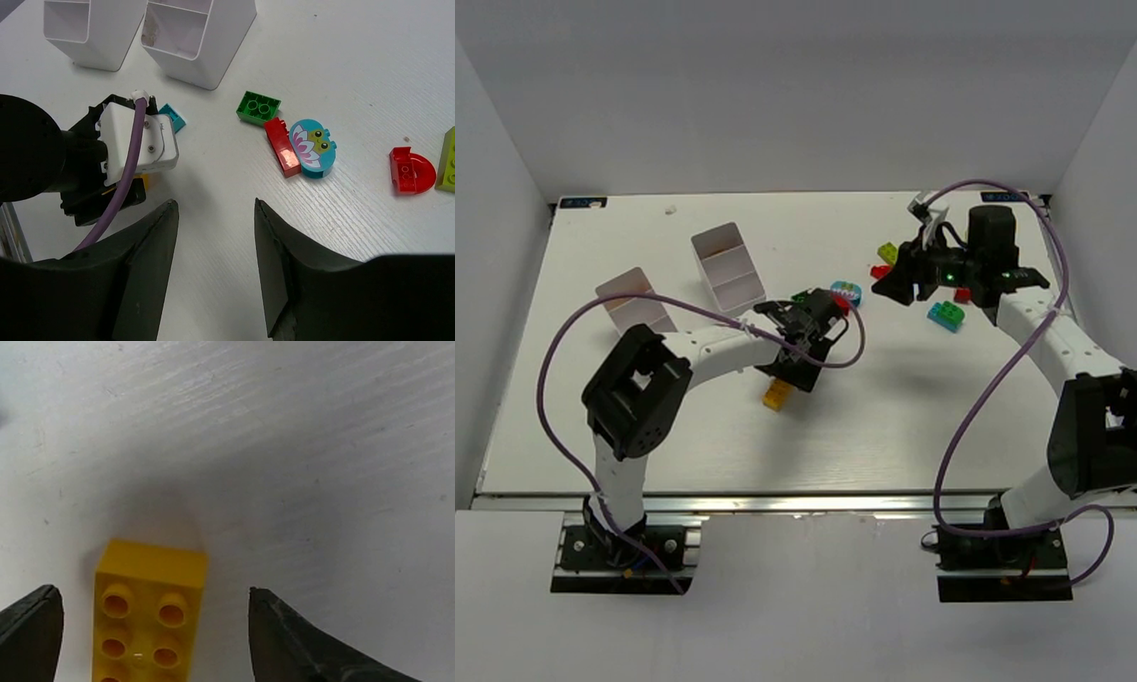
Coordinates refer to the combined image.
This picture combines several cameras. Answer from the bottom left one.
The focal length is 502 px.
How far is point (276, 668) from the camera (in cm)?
10.6
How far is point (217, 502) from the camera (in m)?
0.148
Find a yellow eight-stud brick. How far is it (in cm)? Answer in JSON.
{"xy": [147, 640], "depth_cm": 15.4}
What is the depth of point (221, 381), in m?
0.131
